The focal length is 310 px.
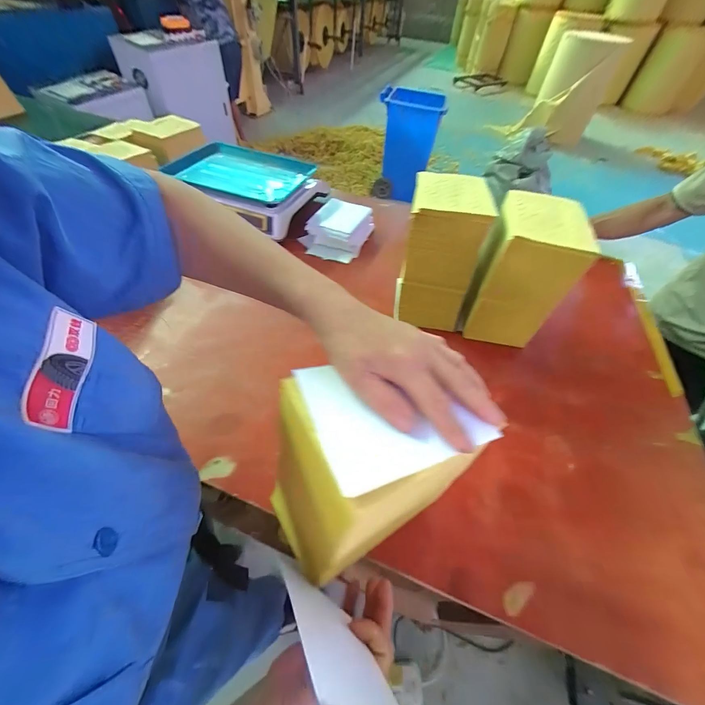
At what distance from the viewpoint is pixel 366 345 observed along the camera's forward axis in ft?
0.798

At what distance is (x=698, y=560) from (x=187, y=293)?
2.959ft

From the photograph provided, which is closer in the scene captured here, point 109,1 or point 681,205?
point 681,205

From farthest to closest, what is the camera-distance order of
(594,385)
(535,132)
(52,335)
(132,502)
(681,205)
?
(535,132), (681,205), (594,385), (132,502), (52,335)

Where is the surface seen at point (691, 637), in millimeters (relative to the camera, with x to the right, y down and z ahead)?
(370, 310, 338)

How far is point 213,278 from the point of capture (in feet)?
1.052

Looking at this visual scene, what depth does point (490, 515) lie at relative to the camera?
40.4 cm

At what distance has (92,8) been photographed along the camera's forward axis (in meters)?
1.715

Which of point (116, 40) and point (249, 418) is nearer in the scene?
point (249, 418)

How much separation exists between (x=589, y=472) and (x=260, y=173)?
3.090ft

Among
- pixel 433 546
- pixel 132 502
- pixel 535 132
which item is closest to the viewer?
pixel 132 502

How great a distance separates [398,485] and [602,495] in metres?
0.401

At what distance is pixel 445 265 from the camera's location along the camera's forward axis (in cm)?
52.1

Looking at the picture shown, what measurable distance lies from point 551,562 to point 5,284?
564mm

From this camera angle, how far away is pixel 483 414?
27.0cm

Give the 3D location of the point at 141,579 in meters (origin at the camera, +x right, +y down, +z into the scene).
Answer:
(-0.143, 0.153, 0.210)

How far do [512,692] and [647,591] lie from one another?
0.899m

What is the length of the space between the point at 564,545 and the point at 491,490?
10.1cm

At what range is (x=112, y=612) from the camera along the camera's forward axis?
0.629 feet

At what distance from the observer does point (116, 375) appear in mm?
226

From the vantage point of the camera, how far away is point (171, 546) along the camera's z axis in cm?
23.6

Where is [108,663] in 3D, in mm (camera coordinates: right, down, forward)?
(-147, 187, 186)

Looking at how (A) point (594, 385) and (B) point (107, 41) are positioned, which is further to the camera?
(B) point (107, 41)
